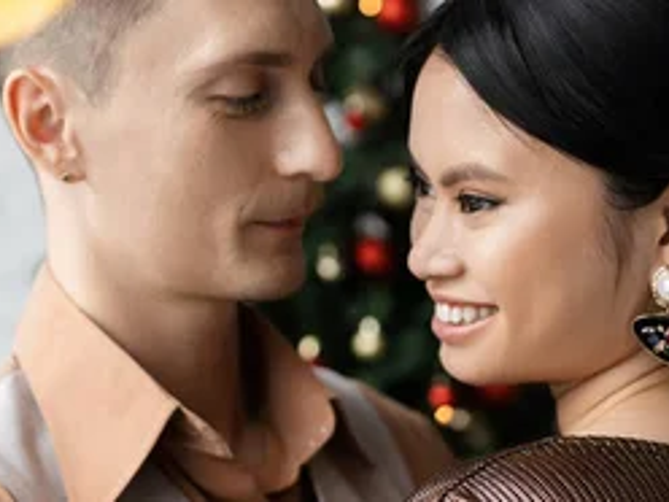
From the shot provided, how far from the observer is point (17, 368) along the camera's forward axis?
71.9 inches

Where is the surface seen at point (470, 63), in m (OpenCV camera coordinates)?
(0.10, -0.14, 1.50)

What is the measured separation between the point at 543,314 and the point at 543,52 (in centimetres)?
21

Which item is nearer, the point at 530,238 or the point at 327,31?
the point at 530,238

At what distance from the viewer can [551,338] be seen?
152 cm

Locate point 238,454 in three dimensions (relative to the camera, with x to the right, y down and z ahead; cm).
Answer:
(-9, 20, 191)

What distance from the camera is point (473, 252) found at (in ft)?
4.99

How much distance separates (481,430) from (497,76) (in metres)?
1.31

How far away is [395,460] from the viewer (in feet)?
6.76

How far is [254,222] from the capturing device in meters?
1.83

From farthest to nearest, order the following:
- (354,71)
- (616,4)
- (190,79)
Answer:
(354,71) → (190,79) → (616,4)

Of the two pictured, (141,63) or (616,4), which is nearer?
(616,4)

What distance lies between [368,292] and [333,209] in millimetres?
129

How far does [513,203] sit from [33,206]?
7.81 ft

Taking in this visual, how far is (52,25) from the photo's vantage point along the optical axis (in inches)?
73.7

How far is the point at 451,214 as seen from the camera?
5.04 ft

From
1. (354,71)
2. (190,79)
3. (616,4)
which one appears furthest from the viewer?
(354,71)

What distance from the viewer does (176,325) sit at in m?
1.87

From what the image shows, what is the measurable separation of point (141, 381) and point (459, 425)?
101cm

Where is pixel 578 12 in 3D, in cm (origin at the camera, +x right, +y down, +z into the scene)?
(18, -18, 145)

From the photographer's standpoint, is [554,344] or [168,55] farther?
[168,55]

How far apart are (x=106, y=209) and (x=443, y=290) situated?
415mm

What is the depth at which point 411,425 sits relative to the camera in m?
2.20
